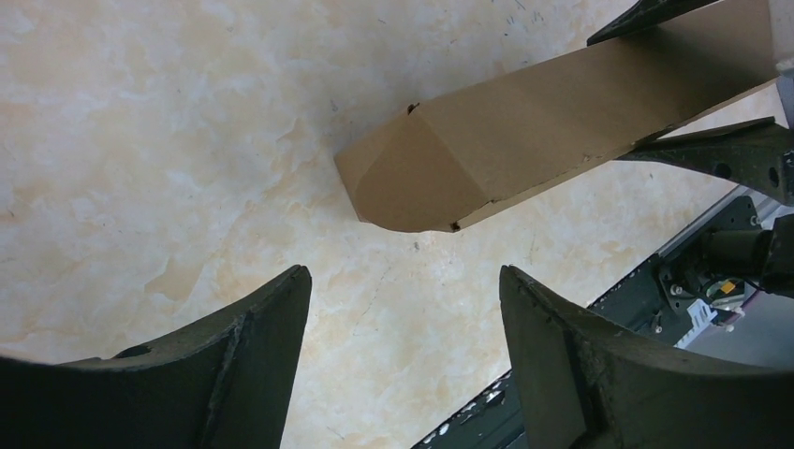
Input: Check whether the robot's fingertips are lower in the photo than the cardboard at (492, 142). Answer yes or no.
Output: yes
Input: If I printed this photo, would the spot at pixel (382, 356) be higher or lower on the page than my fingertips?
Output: lower
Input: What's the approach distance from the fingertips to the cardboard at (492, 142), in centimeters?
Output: 5.6 centimeters
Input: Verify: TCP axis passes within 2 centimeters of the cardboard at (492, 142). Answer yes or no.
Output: no
